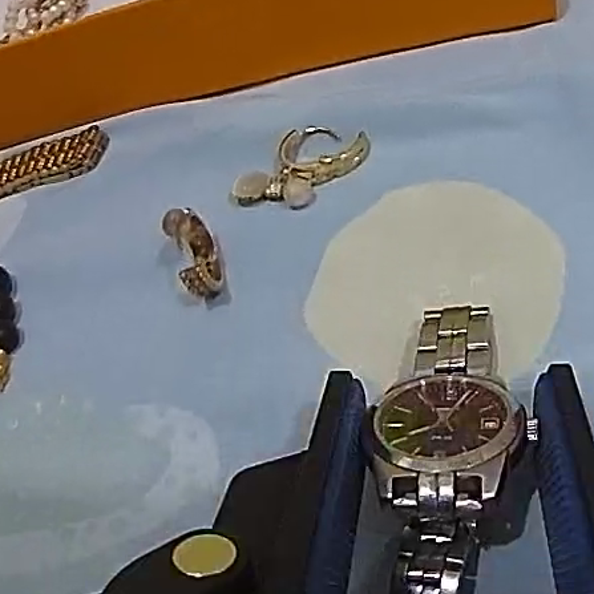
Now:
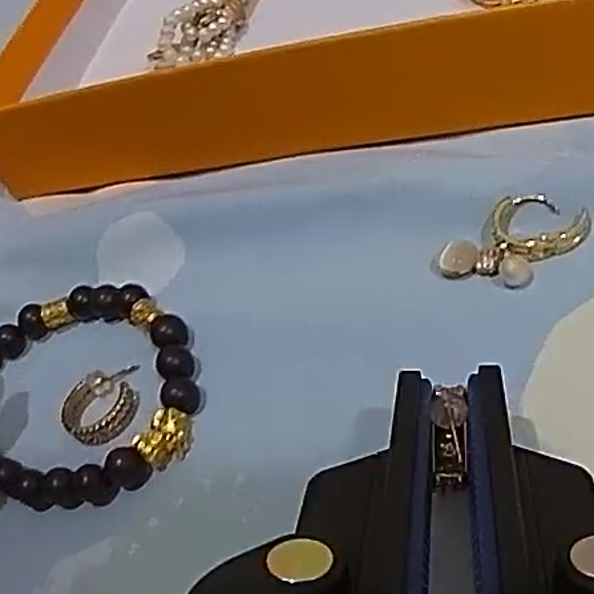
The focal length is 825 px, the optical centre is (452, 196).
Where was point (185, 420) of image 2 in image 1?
[3, 356]
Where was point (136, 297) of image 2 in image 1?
out of view
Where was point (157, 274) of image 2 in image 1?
out of view
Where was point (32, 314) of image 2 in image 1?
out of view
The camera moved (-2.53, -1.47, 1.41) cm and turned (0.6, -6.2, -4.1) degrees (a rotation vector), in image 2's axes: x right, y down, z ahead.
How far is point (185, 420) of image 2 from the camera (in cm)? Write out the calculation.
Match in image 1: (3, 356)
Lens distortion: too large to triangulate
Estimated depth ≈ 15.1 cm
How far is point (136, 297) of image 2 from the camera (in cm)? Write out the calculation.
Match in image 1: out of view, so can't triangulate
Estimated depth ≈ 17.3 cm
